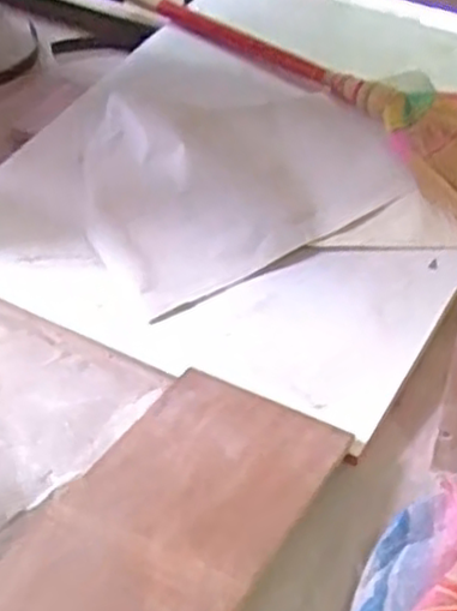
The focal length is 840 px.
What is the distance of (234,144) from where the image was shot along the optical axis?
3.527ft

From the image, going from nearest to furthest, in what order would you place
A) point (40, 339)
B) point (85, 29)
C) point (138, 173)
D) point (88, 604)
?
point (88, 604), point (40, 339), point (138, 173), point (85, 29)

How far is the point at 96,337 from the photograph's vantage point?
918 millimetres

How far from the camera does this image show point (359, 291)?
92.1 cm

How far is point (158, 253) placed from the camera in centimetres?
96.7

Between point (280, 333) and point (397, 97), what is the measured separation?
0.42 metres

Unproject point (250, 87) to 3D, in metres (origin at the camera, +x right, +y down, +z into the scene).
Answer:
(0.031, -0.301, 1.200)

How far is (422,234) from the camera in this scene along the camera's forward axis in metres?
0.99

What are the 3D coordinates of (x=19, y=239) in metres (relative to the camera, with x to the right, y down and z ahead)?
(-0.242, -0.075, 1.003)

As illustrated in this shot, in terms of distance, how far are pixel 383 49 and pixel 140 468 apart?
895mm

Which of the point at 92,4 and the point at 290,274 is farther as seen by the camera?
the point at 92,4

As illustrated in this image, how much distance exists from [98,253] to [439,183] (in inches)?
16.50

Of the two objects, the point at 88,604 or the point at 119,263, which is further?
the point at 119,263

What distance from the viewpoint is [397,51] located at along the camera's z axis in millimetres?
1349

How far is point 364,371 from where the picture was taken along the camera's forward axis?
84.3cm

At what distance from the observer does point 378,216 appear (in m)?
1.01

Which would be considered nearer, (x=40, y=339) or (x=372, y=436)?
(x=372, y=436)

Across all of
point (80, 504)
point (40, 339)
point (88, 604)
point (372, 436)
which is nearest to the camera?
point (88, 604)

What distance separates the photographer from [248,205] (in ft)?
3.28

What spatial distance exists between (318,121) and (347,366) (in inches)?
16.57

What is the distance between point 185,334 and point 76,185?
10.08 inches

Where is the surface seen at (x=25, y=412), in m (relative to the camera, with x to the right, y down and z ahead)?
(-0.199, 0.106, 0.832)

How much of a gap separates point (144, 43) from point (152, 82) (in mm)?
202
